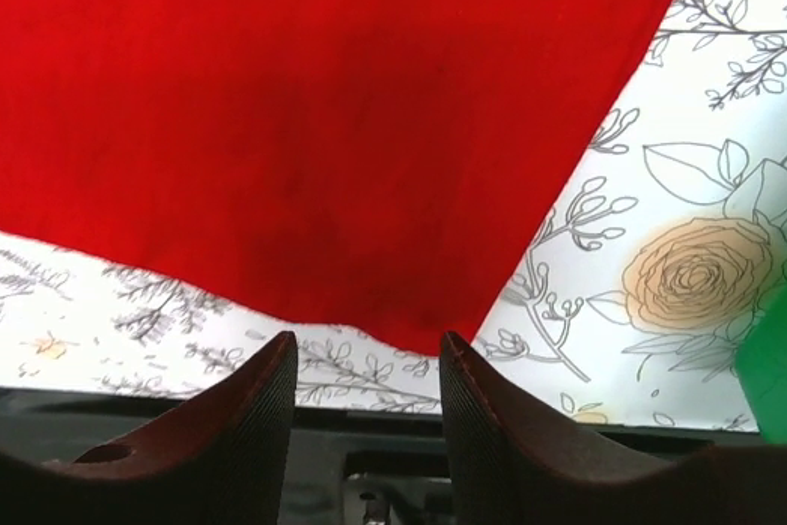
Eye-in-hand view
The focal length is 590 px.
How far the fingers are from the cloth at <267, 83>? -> I'd put it at 67 mm.
